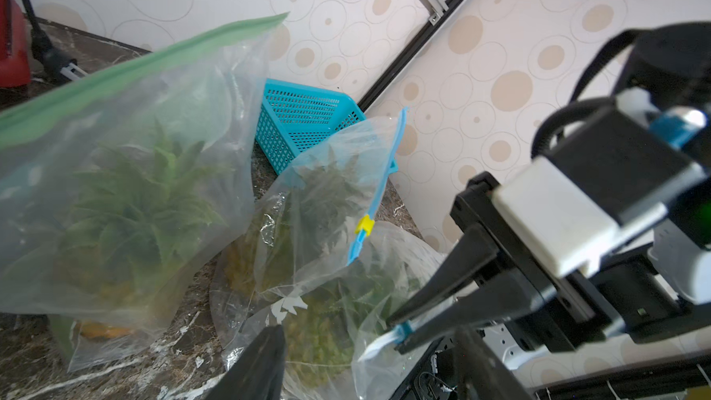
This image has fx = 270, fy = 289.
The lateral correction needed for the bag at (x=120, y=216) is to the left.
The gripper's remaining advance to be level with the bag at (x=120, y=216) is 3.7 in.
